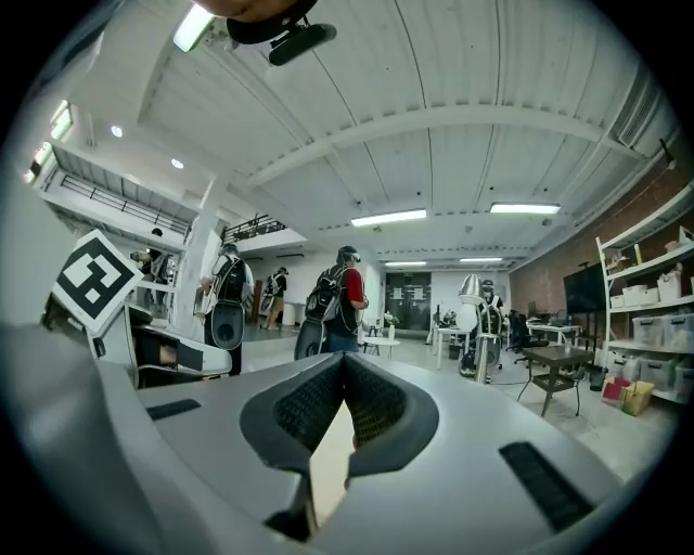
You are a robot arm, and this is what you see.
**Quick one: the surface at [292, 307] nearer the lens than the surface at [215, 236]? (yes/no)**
No

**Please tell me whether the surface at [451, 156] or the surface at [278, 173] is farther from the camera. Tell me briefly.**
It would be the surface at [278, 173].

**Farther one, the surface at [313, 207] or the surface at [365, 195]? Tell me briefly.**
The surface at [313, 207] is further.

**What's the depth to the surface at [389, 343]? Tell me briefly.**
1.96 m from the camera.

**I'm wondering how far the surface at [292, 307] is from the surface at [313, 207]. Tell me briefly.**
Best guess: 3.22 m.

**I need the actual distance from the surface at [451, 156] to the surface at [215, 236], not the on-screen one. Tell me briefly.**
Roughly 5.06 m.

